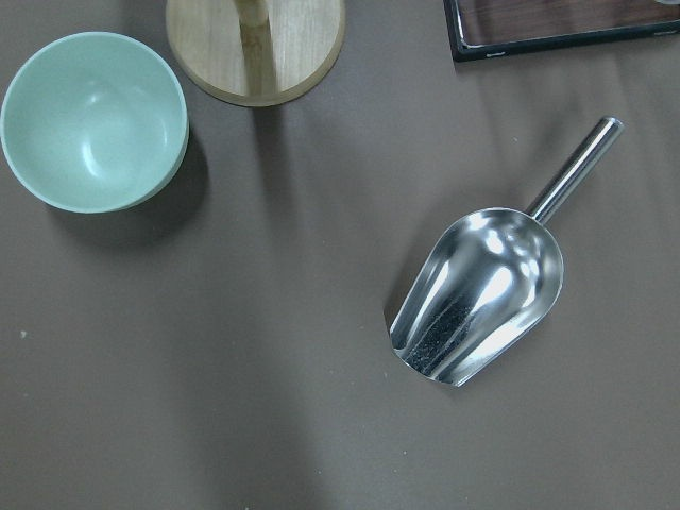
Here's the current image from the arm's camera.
In this picture, how far from the camera is the surface at x=472, y=459?
A. 0.396 m
B. 0.202 m

A

Please report the distance between the lens and the surface at x=663, y=414.
A. 0.085 m
B. 0.185 m
C. 0.401 m

C

What is the depth value of the surface at x=524, y=41?
A. 0.411 m
B. 0.784 m

A

Depth estimate for the surface at x=122, y=423, please.
A. 0.584 m
B. 0.394 m
C. 0.864 m

B

